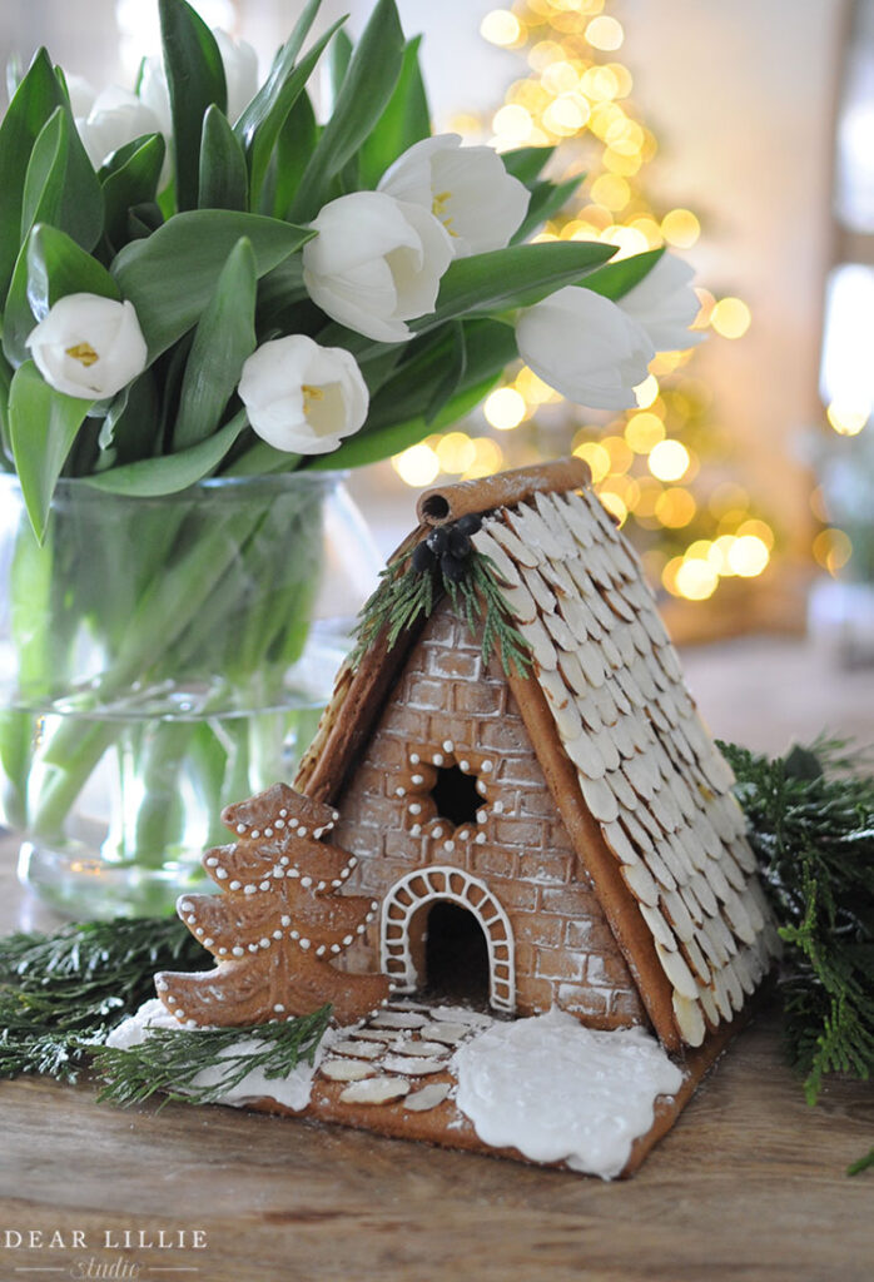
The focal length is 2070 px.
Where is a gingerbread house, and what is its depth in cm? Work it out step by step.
Location: (546, 788)
Edges: (453, 490), (617, 1023)
Span in pixels = √((617 - 453)² + (1023 - 490)²) = 558 px
Actual span ≈ 18.4 cm
Depth = focal length × actual span / span in pixels = 2070 × 18.4 / 558 = 68.3 cm
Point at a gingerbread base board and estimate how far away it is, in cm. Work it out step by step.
Location: (461, 1126)
Edges: (251, 1107), (696, 1087)
Span in pixels = √((696 - 251)² + (1107 - 1087)²) = 445 px
Actual span ≈ 13.6 cm
Depth = focal length × actual span / span in pixels = 2070 × 13.6 / 445 = 63.3 cm
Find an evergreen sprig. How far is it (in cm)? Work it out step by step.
Location: (208, 1057)
Edges: (98, 1074), (323, 1035)
Span in pixels = √((323 - 98)² + (1074 - 1035)²) = 228 px
Actual span ≈ 7.2 cm
Depth = focal length × actual span / span in pixels = 2070 × 7.2 / 228 = 65.4 cm
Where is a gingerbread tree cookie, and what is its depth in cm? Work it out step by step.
Location: (276, 922)
Edges: (258, 1022), (296, 794)
Span in pixels = √((296 - 258)² + (1022 - 794)²) = 231 px
Actual span ≈ 7.4 cm
Depth = focal length × actual span / span in pixels = 2070 × 7.4 / 231 = 66.3 cm
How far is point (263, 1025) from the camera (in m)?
0.66
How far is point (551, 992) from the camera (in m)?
0.68
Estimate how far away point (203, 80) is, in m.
0.72
